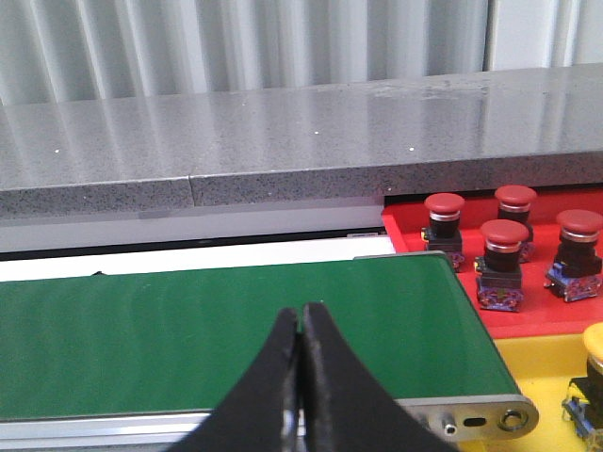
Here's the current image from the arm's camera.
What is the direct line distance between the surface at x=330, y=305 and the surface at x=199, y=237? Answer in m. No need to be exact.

0.29 metres.

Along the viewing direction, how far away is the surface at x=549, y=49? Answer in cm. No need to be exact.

93 centimetres.

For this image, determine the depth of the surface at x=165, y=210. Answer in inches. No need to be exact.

22 inches.

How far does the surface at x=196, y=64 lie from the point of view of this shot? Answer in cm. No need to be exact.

95 centimetres.

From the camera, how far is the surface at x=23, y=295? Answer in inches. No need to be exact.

15 inches.

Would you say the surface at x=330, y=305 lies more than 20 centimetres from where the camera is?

Yes.

